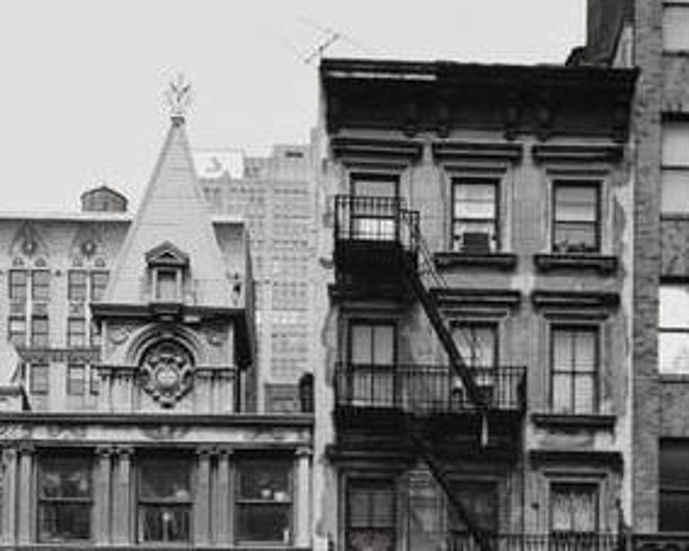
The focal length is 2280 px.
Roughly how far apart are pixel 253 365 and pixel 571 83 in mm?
20746

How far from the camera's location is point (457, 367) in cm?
5191

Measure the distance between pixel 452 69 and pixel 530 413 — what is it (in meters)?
8.31

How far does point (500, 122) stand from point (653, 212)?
4.23 metres

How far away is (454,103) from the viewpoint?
54356mm

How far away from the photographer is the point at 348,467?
53.2 metres

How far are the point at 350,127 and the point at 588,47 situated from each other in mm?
10947

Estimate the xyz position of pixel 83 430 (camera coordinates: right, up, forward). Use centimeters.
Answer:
(-606, -361, 5284)

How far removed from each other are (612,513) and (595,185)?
783 cm

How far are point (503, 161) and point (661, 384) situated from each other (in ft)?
21.3

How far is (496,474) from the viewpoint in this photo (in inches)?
2108

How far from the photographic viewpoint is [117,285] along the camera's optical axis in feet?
185

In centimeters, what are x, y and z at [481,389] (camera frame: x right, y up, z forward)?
(320, -266, 5316)

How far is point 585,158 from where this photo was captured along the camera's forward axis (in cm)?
5449

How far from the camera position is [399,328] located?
54.0 m

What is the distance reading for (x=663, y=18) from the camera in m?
54.3

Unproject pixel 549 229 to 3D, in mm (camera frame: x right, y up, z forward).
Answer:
(4876, 1094, 54373)

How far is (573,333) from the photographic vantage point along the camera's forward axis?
54.3m
